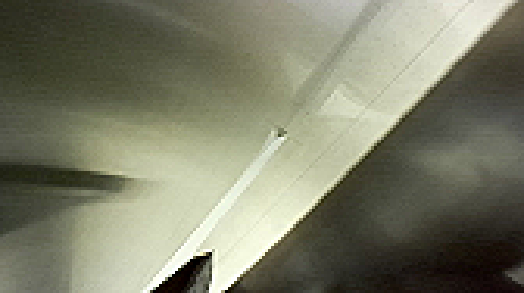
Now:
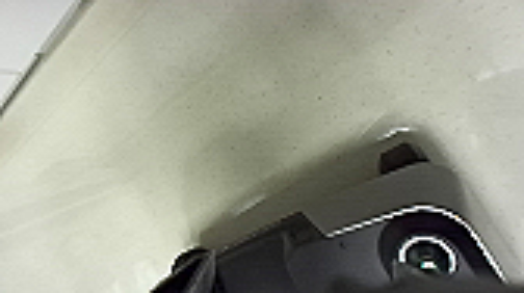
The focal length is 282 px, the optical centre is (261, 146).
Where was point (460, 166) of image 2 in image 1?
out of view
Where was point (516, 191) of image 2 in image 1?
out of view
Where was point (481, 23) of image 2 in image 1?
out of view
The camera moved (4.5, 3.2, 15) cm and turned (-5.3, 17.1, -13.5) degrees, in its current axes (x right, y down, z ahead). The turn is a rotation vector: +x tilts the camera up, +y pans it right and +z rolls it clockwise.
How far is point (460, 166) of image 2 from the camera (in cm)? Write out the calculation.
Match in image 1: out of view, so can't triangulate
Estimated depth ~ 53.1 cm
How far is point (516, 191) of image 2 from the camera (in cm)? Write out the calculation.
Match in image 1: out of view, so can't triangulate
Estimated depth ~ 50.5 cm
